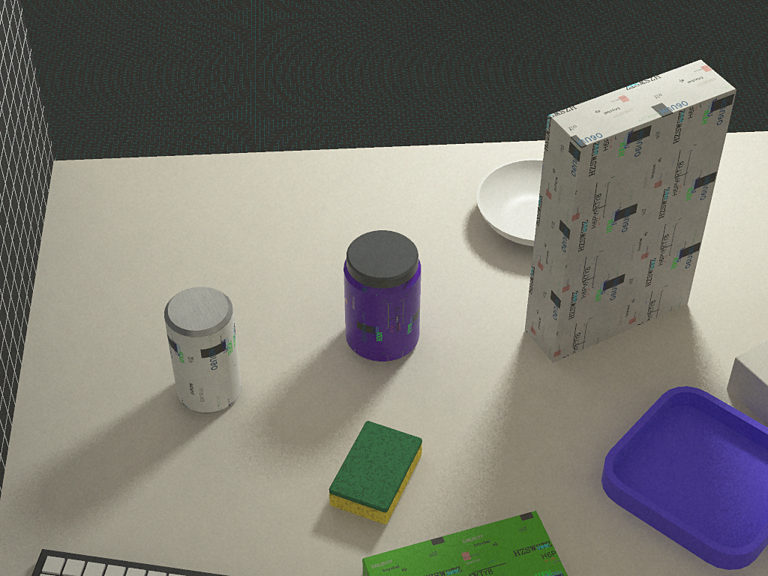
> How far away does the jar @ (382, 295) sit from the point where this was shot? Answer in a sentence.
The range from the camera to the jar @ (382, 295) is 136 centimetres.
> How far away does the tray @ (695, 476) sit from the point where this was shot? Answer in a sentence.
The range from the camera to the tray @ (695, 476) is 133 centimetres.
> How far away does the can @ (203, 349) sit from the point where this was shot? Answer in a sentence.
The range from the camera to the can @ (203, 349) is 132 centimetres.
